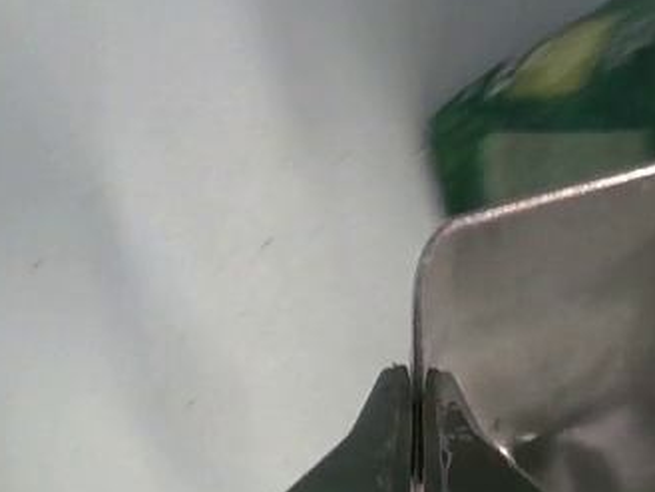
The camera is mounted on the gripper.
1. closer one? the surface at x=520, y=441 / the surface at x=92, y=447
The surface at x=520, y=441.
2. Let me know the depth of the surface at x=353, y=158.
340 millimetres.
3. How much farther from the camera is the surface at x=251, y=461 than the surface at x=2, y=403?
54 millimetres.
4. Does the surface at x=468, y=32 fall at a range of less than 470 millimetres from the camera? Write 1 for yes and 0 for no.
1
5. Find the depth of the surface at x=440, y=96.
358 millimetres.
